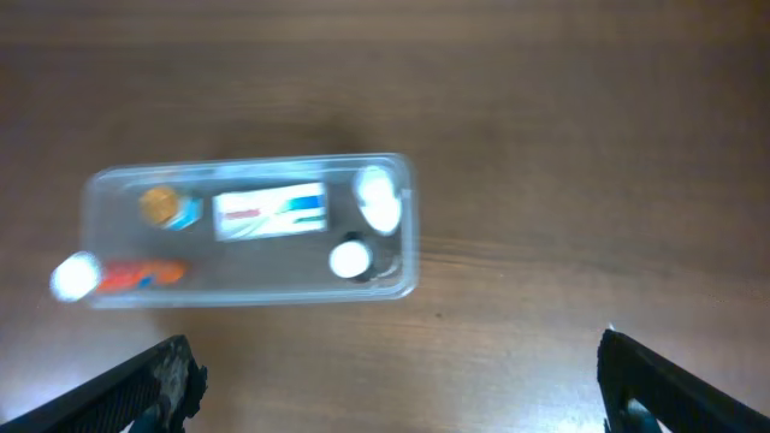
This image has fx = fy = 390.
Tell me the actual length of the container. Best guess, 42.3cm.
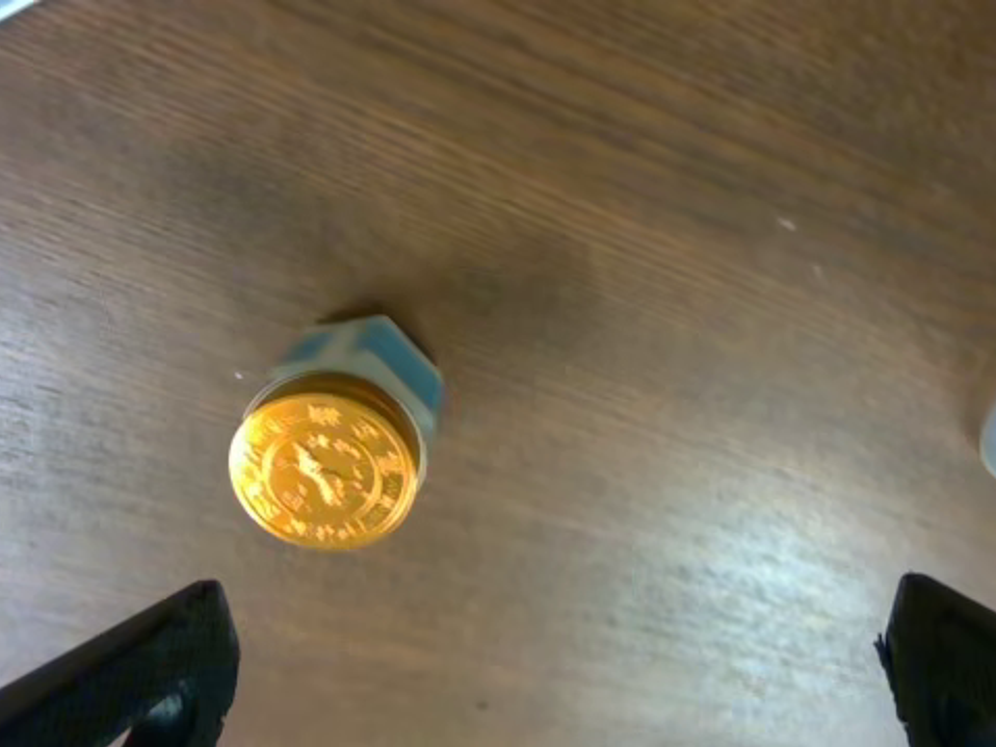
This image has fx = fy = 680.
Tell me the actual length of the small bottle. Best guess, 6.0cm.
